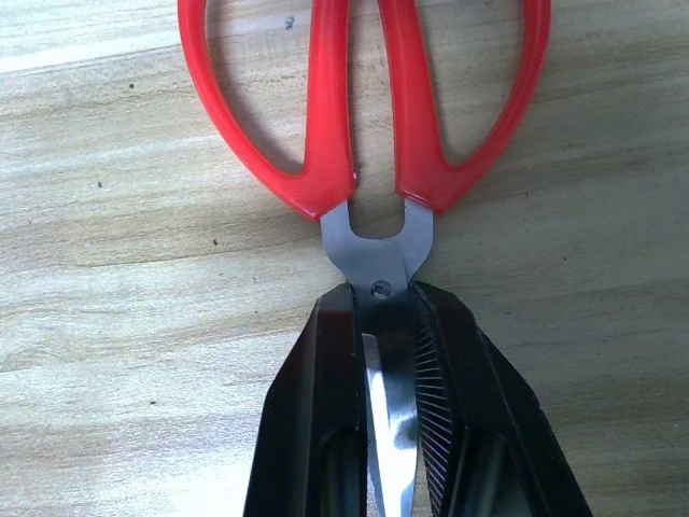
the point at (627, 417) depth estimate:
10.0 cm
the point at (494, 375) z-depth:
6.7 cm
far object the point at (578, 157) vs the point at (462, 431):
the point at (578, 157)
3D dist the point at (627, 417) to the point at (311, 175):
9.4 cm
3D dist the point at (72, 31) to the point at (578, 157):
13.7 cm
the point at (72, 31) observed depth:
11.3 cm
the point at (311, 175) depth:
9.9 cm
